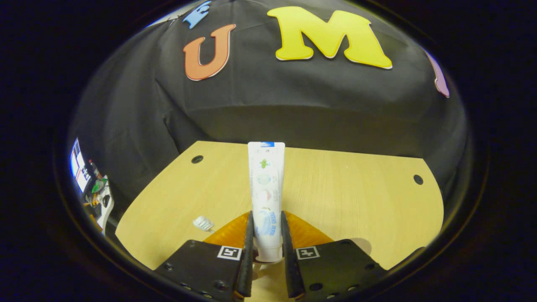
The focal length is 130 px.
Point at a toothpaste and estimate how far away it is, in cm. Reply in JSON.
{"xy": [266, 197], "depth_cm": 11.6}
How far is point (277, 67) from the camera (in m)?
0.335
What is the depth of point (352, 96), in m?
0.304
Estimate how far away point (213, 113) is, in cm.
48.4
